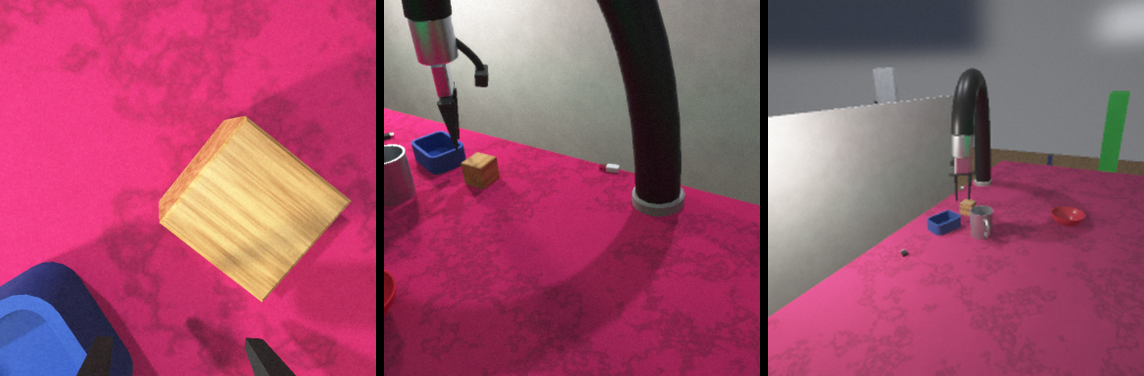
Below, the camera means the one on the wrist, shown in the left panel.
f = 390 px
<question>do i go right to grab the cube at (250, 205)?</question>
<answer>yep</answer>
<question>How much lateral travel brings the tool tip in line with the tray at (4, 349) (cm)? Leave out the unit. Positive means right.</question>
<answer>-8</answer>
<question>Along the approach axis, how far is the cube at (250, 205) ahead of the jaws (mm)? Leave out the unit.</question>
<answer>23</answer>
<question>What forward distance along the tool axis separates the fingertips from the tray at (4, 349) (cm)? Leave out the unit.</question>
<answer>7</answer>
